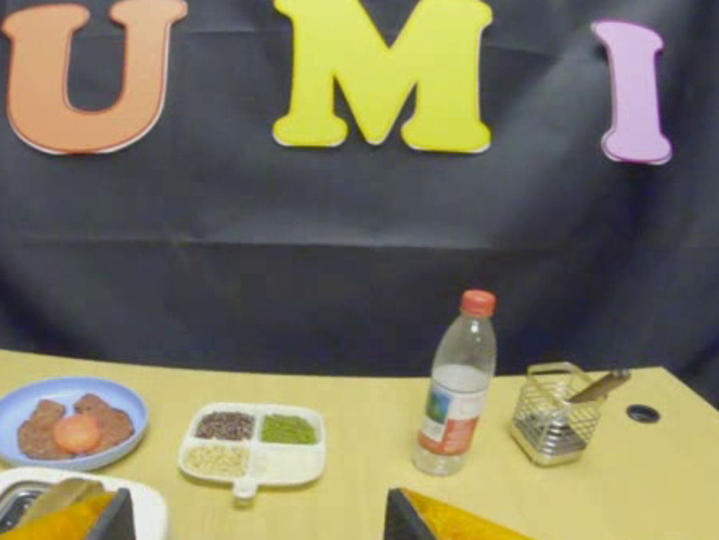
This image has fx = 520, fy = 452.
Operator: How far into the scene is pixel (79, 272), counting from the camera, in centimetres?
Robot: 74.7 cm
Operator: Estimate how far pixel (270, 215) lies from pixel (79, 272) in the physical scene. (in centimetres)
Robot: 32.7 cm
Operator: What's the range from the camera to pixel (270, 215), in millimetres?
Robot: 808 mm
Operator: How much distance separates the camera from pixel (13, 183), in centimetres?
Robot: 69.0 cm
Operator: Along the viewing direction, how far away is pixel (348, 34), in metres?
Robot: 0.766 m
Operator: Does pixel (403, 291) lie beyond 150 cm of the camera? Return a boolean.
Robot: false
